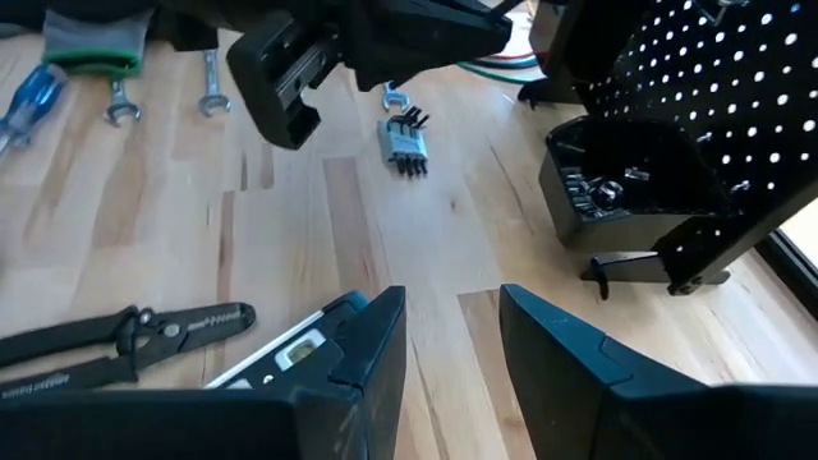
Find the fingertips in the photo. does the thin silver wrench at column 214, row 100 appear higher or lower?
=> higher
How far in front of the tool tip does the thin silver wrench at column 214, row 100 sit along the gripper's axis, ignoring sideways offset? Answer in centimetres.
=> ~33.6 centimetres
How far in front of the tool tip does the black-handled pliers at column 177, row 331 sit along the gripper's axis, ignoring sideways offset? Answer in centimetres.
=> ~13.0 centimetres
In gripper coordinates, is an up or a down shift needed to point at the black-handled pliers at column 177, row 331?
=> down
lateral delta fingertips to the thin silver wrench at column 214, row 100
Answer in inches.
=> 8.4 inches left
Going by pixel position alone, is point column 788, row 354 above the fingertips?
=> no
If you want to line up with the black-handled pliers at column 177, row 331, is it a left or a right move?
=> left
